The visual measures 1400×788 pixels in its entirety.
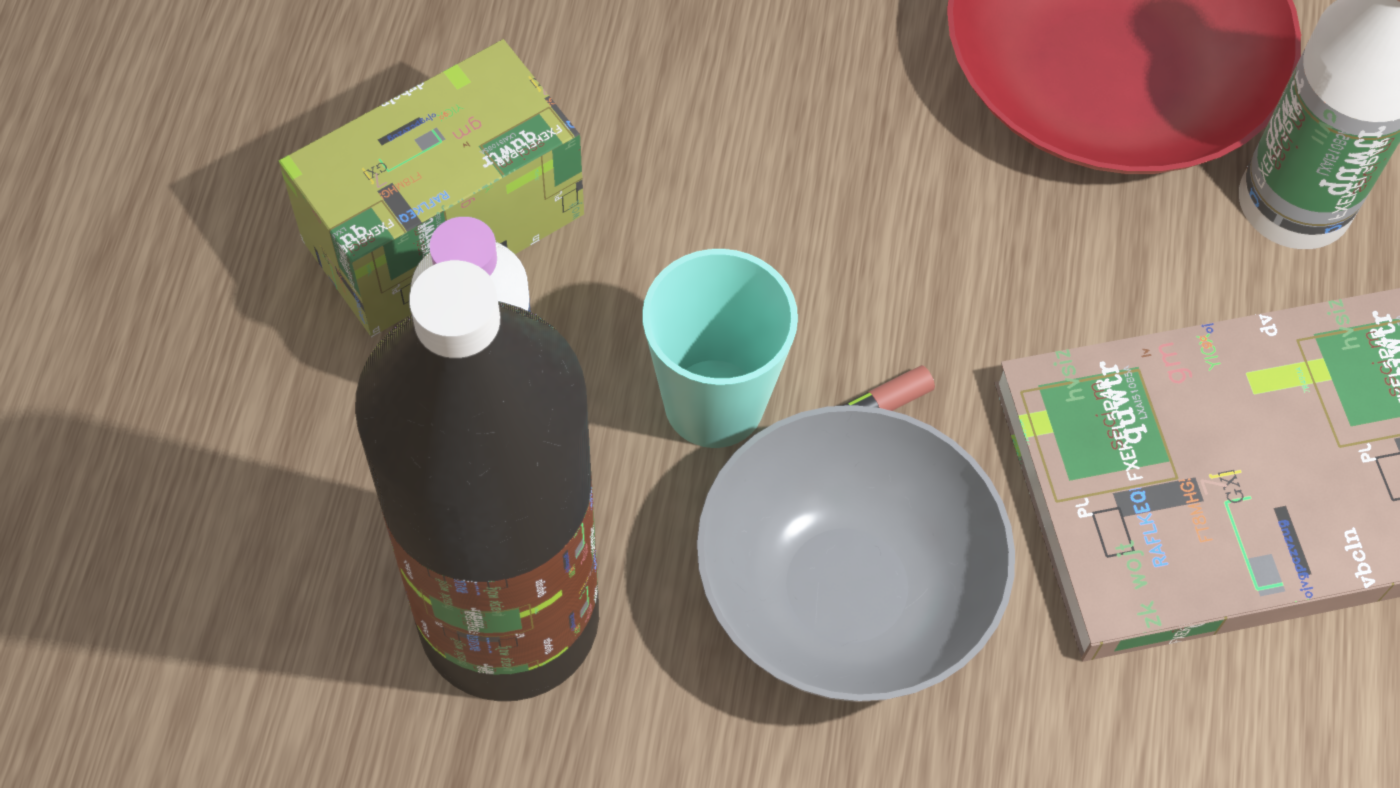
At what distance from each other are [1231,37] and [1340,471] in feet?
0.89

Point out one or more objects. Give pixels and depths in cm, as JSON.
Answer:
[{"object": "box", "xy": [434, 176], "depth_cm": 98.8}, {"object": "cup", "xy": [718, 339], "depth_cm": 101.3}]

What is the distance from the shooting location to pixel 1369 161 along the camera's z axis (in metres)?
1.00

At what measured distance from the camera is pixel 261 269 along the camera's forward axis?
105.1cm

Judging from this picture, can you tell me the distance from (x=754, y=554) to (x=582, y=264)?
0.626 ft

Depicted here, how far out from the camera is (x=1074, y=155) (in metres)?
1.04

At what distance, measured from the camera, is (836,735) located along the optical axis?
94.5 centimetres

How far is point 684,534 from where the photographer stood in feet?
3.25

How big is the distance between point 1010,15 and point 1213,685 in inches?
15.60

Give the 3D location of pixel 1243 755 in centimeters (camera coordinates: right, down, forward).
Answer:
(25.7, 17.1, 94.5)

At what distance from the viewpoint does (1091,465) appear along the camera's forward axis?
98.5 cm

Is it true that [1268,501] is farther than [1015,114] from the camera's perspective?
No

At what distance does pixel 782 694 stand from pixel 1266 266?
35.6 cm

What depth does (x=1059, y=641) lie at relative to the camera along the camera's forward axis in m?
0.97

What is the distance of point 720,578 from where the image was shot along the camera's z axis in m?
0.95

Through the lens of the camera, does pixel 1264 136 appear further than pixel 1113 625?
Yes

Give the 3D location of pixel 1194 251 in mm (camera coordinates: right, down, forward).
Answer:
(265, -76, 1070)
